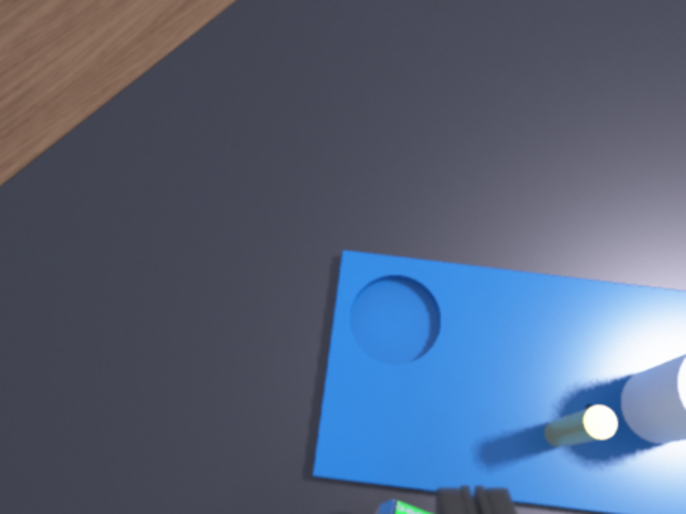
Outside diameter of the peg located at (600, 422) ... 12 millimeters
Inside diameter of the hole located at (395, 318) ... 44 millimeters
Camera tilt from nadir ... 17 degrees
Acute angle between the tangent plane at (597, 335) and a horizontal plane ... 0 degrees
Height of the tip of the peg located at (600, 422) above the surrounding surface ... 62 millimeters
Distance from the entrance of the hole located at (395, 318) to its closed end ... 9 millimeters
